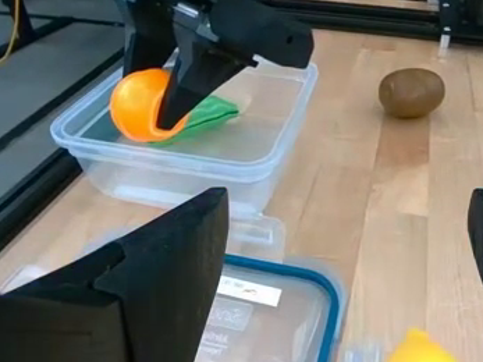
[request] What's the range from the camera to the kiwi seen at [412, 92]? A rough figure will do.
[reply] 43 cm
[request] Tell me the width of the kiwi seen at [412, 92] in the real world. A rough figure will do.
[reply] 6 cm
